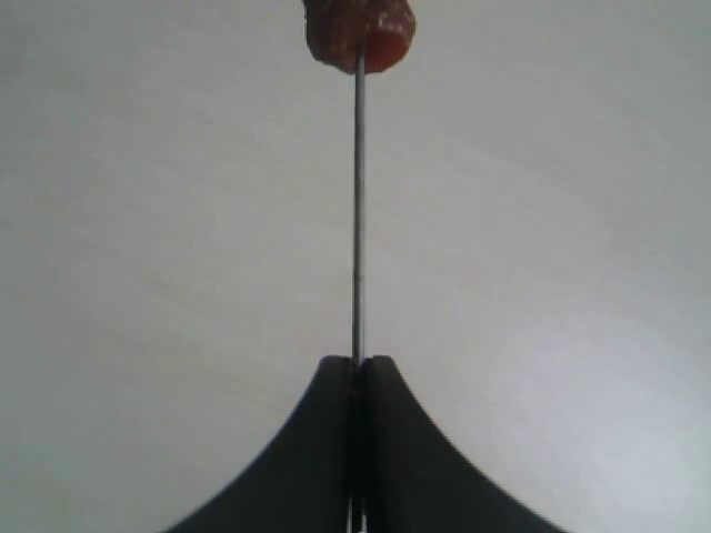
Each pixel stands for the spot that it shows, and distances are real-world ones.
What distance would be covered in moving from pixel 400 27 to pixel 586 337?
0.294m

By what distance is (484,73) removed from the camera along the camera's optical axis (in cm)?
34.5

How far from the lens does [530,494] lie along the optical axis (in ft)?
1.085

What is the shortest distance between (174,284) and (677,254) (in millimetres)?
329

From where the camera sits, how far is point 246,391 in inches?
11.13

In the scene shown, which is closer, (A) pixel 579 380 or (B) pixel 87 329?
(B) pixel 87 329

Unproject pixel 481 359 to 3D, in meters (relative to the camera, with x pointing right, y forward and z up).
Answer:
(0.076, 0.329, -0.069)

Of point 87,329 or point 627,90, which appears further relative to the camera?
point 627,90

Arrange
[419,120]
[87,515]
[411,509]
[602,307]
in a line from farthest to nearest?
1. [602,307]
2. [419,120]
3. [87,515]
4. [411,509]

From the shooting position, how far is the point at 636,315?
364 millimetres

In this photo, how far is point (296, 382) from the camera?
29.2 centimetres

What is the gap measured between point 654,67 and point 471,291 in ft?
0.708

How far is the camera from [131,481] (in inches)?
10.27

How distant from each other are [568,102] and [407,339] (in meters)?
0.191

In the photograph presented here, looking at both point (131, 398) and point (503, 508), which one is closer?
point (503, 508)

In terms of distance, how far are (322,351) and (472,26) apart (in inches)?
8.68

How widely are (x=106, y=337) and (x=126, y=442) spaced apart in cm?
5.1

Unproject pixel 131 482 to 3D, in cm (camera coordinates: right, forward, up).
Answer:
(-10.5, 26.1, -11.2)

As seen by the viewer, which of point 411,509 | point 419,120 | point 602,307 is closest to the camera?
point 411,509

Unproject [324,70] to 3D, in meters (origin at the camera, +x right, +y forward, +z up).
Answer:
(-0.017, 0.311, 0.099)

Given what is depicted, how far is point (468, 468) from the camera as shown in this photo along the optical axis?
0.076m

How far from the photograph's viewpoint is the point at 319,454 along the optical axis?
3.08 inches

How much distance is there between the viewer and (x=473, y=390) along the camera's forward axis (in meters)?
0.325
